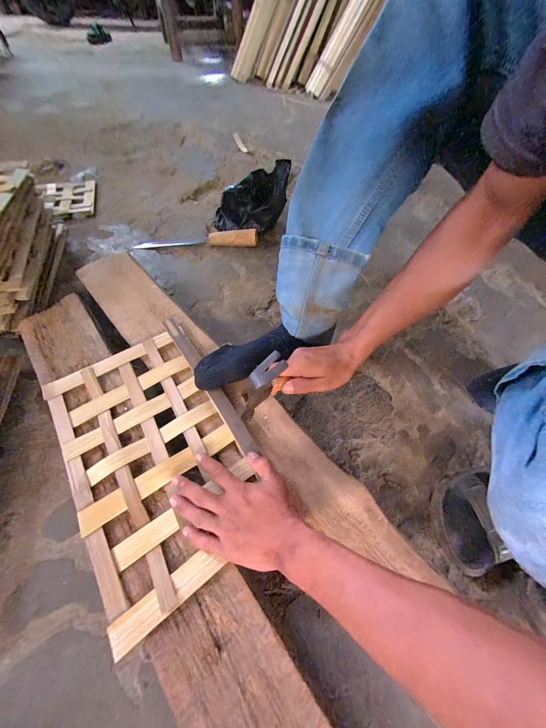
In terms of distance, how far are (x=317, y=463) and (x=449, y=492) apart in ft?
0.717

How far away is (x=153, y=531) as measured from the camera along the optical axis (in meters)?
0.307

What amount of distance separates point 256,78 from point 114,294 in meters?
1.831

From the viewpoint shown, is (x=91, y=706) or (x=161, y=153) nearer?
(x=91, y=706)

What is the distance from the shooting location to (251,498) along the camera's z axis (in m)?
0.302

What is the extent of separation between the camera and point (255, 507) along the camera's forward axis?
29.5 centimetres

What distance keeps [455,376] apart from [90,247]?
0.937 meters

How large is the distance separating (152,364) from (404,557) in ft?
1.475

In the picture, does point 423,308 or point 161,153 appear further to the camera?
point 161,153

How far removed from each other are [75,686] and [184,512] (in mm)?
208

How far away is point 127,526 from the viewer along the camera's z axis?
0.309 metres

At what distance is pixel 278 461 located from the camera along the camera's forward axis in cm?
36.0

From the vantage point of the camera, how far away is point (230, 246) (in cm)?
67.1

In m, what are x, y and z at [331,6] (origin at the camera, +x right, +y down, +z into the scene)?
(0.274, -1.669, 1.169)

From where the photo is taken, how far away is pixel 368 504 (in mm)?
330

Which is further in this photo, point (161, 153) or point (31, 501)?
point (161, 153)

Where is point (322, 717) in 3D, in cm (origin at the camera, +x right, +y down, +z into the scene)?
(4.8, 34.2, 24.2)

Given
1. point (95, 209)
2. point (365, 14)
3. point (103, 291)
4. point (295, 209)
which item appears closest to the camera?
point (295, 209)

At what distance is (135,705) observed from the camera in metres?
0.271

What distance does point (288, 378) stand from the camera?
328 mm

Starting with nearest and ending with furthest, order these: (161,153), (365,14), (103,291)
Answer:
(103,291) → (161,153) → (365,14)

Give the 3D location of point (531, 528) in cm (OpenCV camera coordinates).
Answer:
(17.5, 11.2, 17.0)

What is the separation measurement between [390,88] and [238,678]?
0.619 m
